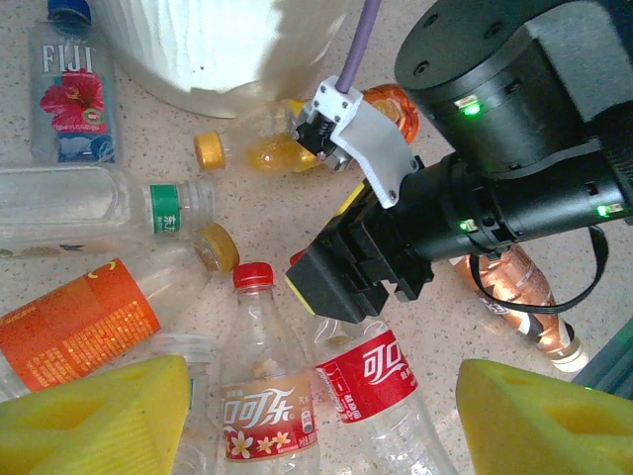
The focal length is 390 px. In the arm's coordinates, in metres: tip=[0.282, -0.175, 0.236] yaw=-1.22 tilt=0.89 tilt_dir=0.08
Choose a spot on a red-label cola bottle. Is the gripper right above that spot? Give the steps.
Red-label cola bottle: pixel (381, 380)
Going straight down, the gripper lands at: (242, 383)
Error right in the image ≈ 0.093 m
Error up in the image ≈ 0.002 m
Image right, in the arm's axes = (cos(yaw), sin(yaw)) = (cos(-1.22), sin(-1.22)) = (0.344, -0.939)
Image up, in the arm's axes = (-sin(yaw), cos(yaw)) = (0.939, 0.344)
Move = error right * image right + error up * image up = 0.093 * (0.344, -0.939) + 0.002 * (0.939, 0.344) = (0.034, -0.087) m
Goal = tip + move = (0.282, -0.175) + (0.034, -0.087) = (0.316, -0.262) m
Distance to move = sqrt(0.034^2 + (-0.087)^2) = 0.093 m
Lined up (within 0.02 m)? 0.093 >= 0.02, so no
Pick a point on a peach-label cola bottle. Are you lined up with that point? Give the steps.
Peach-label cola bottle: pixel (262, 397)
Going straight down, the gripper lands at: (242, 383)
Error right in the image ≈ 0.012 m
Error up in the image ≈ -0.009 m
Image right, in the arm's axes = (cos(yaw), sin(yaw)) = (cos(-1.22), sin(-1.22)) = (0.344, -0.939)
Image up, in the arm's axes = (-sin(yaw), cos(yaw)) = (0.939, 0.344)
Move = error right * image right + error up * image up = 0.012 * (0.344, -0.939) + (-0.009) * (0.939, 0.344) = (-0.004, -0.014) m
Goal = tip + move = (0.282, -0.175) + (-0.004, -0.014) = (0.278, -0.189) m
Distance to move = sqrt((-0.004)^2 + (-0.014)^2) = 0.015 m
Lined up (within 0.02 m)? 0.015 < 0.02, so yes
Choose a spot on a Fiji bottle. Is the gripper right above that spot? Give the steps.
Fiji bottle: pixel (72, 89)
Going straight down, the gripper lands at: (242, 383)
Error right in the image ≈ -0.137 m
Error up in the image ≈ 0.196 m
Image right, in the arm's axes = (cos(yaw), sin(yaw)) = (cos(-1.22), sin(-1.22)) = (0.344, -0.939)
Image up, in the arm's axes = (-sin(yaw), cos(yaw)) = (0.939, 0.344)
Move = error right * image right + error up * image up = -0.137 * (0.344, -0.939) + 0.196 * (0.939, 0.344) = (0.137, 0.196) m
Goal = tip + move = (0.282, -0.175) + (0.137, 0.196) = (0.419, 0.021) m
Distance to move = sqrt(0.137^2 + 0.196^2) = 0.239 m
Lined up (within 0.02 m)? 0.239 >= 0.02, so no
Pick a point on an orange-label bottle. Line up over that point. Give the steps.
Orange-label bottle: pixel (80, 321)
Going straight down, the gripper lands at: (242, 383)
Error right in the image ≈ -0.099 m
Error up in the image ≈ 0.033 m
Image right, in the arm's axes = (cos(yaw), sin(yaw)) = (cos(-1.22), sin(-1.22)) = (0.344, -0.939)
Image up, in the arm's axes = (-sin(yaw), cos(yaw)) = (0.939, 0.344)
Move = error right * image right + error up * image up = -0.099 * (0.344, -0.939) + 0.033 * (0.939, 0.344) = (-0.003, 0.104) m
Goal = tip + move = (0.282, -0.175) + (-0.003, 0.104) = (0.279, -0.071) m
Distance to move = sqrt((-0.003)^2 + 0.104^2) = 0.104 m
Lined up to begin with (within 0.02 m)? 0.104 >= 0.02, so no
